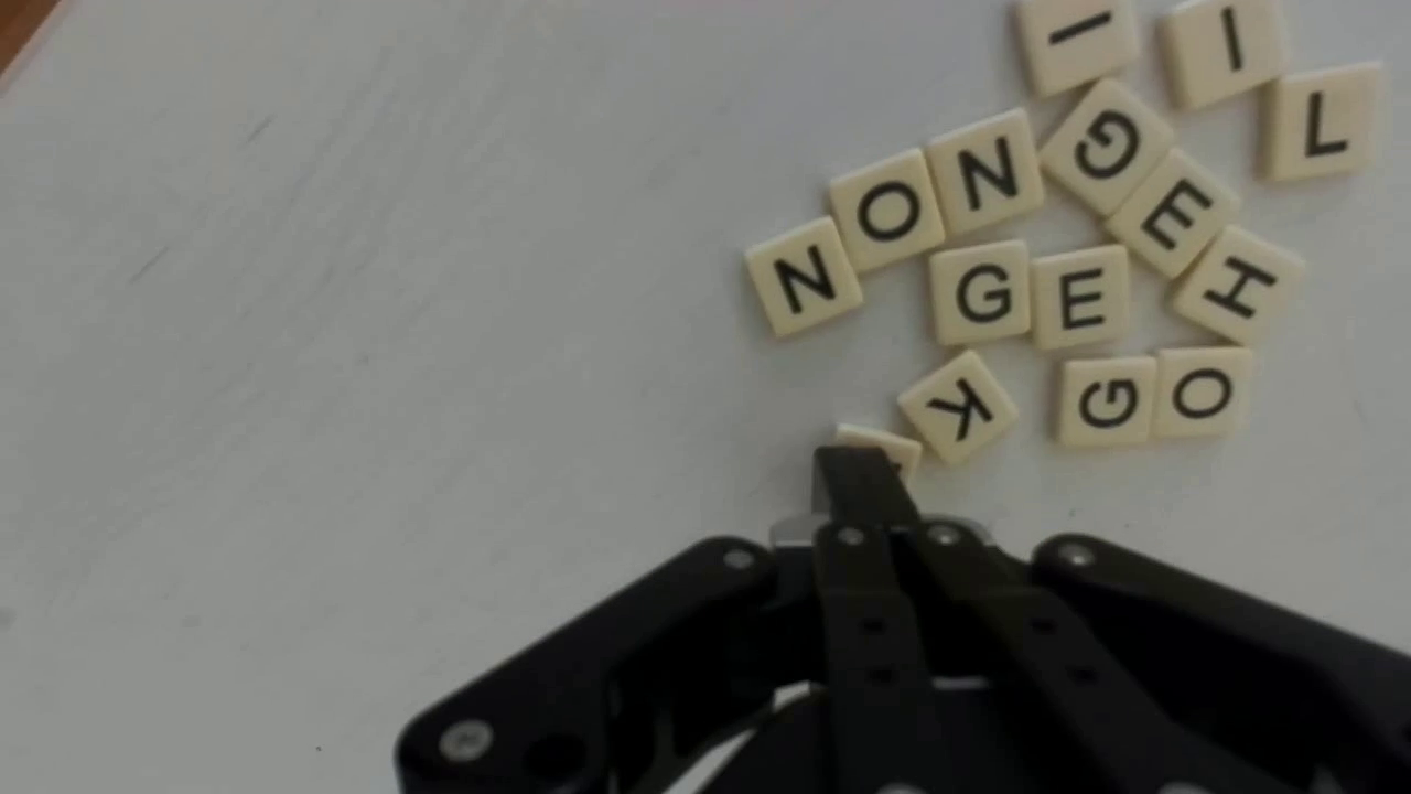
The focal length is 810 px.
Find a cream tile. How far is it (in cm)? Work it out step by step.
Location: (800, 271)
Edges: (759, 295), (847, 259)
Size in pixels = sqrt((847 - 759)^2 + (295 - 259)^2) = 95 px
Physical size: about 1.9 cm
Depth = focal length * physical size / size in pixels = 810 * 1.9 / 95 = 16.2 cm
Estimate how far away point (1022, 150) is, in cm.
15.2
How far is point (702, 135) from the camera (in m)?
0.156
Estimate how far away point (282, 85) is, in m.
0.155
